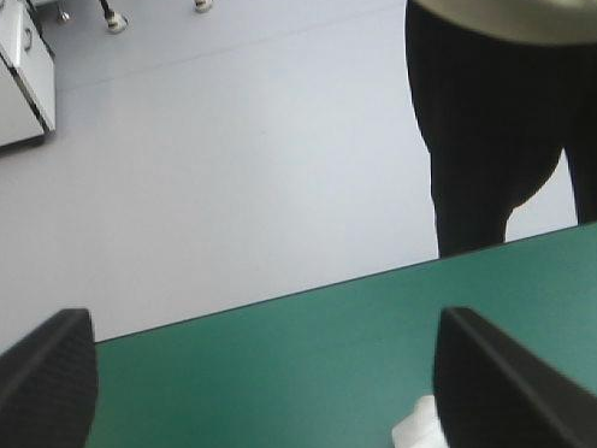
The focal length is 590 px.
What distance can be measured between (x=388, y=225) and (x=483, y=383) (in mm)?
1453

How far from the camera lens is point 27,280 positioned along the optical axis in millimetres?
1615

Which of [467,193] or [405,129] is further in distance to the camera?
[405,129]

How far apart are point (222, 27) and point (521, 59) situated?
1.839 metres

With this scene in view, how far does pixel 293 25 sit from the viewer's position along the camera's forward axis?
2.203m

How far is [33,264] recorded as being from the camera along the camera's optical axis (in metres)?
1.647

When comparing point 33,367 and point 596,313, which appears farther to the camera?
point 596,313

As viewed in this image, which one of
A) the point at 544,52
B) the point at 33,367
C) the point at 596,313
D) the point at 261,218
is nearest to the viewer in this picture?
the point at 33,367

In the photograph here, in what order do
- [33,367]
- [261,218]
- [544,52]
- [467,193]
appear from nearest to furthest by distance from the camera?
1. [33,367]
2. [544,52]
3. [467,193]
4. [261,218]

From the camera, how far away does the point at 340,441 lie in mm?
404

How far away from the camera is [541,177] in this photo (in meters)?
0.759

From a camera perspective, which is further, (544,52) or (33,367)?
(544,52)

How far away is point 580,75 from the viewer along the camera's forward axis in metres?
0.647

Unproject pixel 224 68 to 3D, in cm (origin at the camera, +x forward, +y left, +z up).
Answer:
(210.5, 26.6, 56.2)

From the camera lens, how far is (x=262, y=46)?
214.8cm

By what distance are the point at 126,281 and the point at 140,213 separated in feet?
0.779

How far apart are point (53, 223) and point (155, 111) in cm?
52.6

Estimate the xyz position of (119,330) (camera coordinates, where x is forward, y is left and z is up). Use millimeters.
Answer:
(1461, 440, -262)

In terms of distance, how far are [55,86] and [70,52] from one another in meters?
0.219

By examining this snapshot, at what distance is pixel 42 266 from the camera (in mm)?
1635

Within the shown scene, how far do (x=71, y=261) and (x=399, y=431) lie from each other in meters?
1.416

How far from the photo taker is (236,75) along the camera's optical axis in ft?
6.763

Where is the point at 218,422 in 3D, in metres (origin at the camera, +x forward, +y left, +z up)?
(0.423, 0.056, -0.138)
